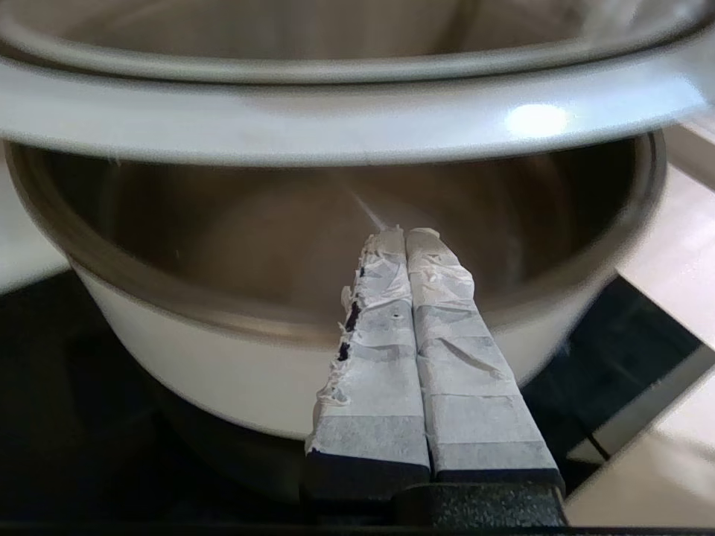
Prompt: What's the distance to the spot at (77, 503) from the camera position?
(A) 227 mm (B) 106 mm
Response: (A) 227 mm

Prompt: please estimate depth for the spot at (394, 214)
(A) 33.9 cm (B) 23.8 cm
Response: (A) 33.9 cm

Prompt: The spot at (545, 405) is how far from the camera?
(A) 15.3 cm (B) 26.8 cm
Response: (B) 26.8 cm

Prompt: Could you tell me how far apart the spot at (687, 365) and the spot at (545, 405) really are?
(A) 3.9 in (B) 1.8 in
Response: (A) 3.9 in

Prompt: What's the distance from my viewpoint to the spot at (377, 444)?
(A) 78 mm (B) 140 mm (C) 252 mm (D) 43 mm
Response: (A) 78 mm

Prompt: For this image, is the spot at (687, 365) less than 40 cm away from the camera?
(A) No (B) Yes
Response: (B) Yes

